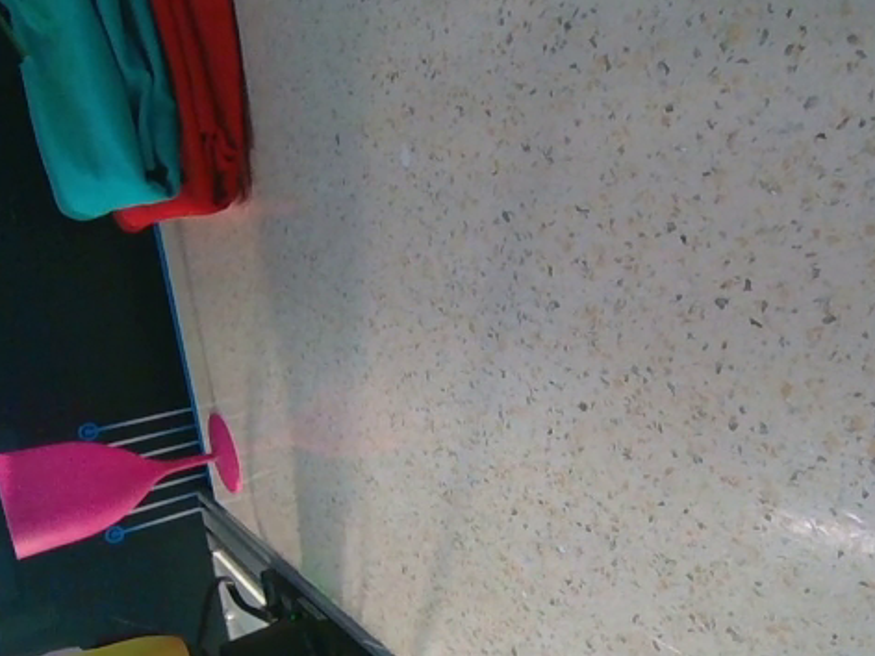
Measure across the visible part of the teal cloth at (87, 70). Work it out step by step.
Actual size ≈ 7.8 cm
Endpoints: (26, 91), (160, 47)
Size in pixels = √((160 − 26)² + (91 − 47)²) = 141 px
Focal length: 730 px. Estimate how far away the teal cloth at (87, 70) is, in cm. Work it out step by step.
Distance from the camera = focal length × actual size / size in pixels = 730 × 7.8 / 141 = 40.4 cm
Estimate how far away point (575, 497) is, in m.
0.268
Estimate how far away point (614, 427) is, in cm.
24.3
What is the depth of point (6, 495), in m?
0.542
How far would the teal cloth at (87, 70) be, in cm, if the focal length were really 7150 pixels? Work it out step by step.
Distance from the camera = focal length × actual size / size in pixels = 7150 × 7.8 / 141 = 395.5 cm
